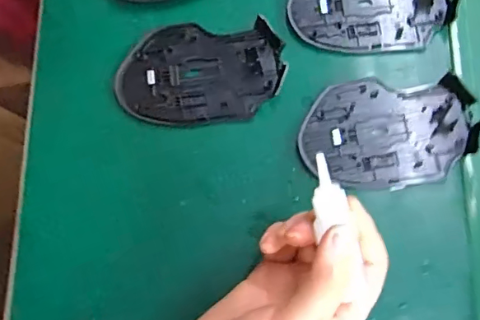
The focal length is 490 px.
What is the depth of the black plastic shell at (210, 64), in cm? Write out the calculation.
Endpoints: (113, 85), (286, 67)
Physical size ≈ 12.1 cm
Apparent size = sqrt((286 - 113)^2 + (85 - 67)^2) = 174 px
Depth = focal length * physical size / apparent size = 490 * 12.1 / 174 = 34.1 cm
